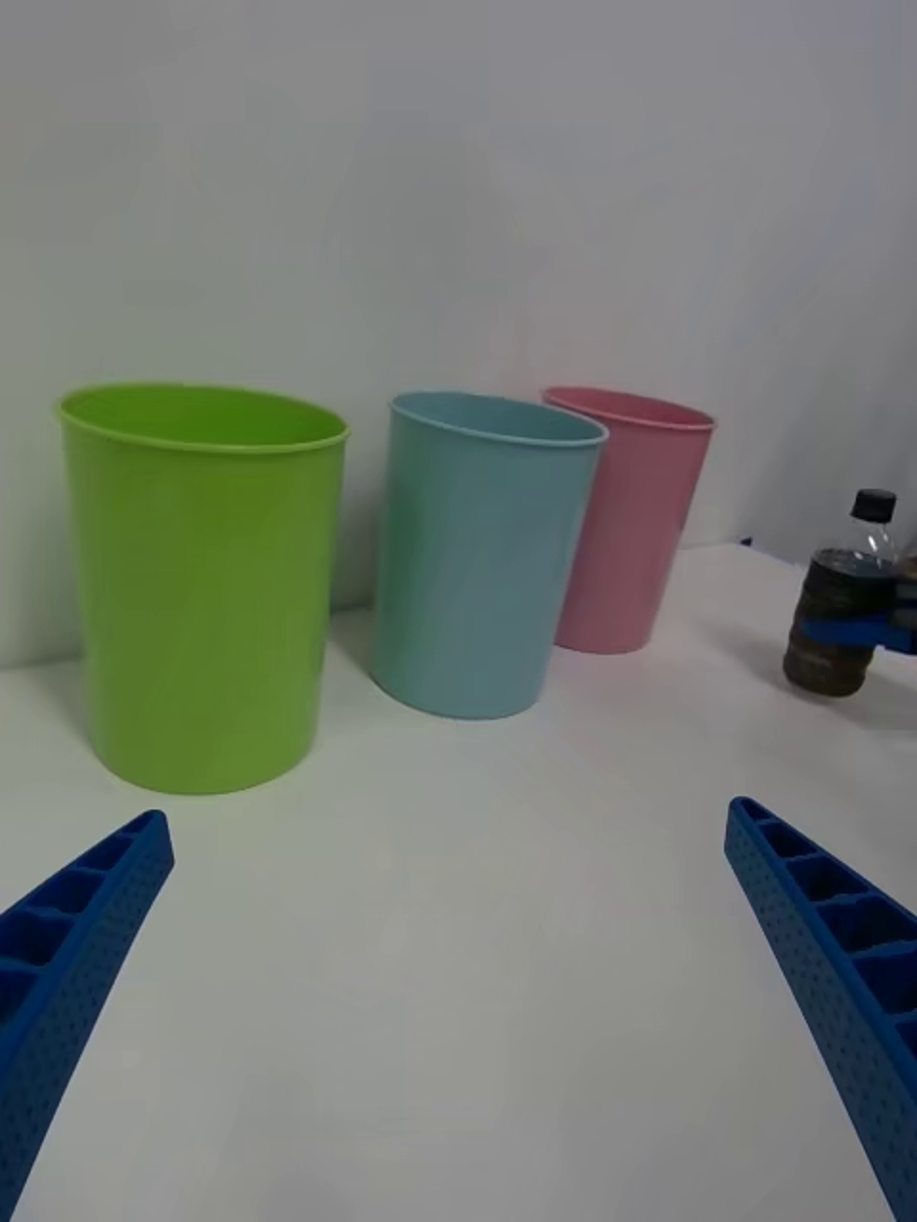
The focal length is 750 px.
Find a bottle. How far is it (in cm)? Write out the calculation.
Pixel: (864, 566)
Endpoints: (815, 692), (882, 491)
Apparent size = √((882 - 815)² + (692 - 491)²) = 212 px
True size ≈ 17.8 cm
Distance from the camera = focal length · true size / apparent size = 750 · 17.8 / 212 = 63.0 cm
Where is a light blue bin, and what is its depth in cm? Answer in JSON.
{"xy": [478, 527], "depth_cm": 48.5}
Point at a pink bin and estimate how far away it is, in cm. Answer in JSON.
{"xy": [644, 485], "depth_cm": 60.0}
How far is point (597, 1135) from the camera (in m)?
0.294
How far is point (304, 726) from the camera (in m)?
0.473
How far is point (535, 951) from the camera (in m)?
0.370
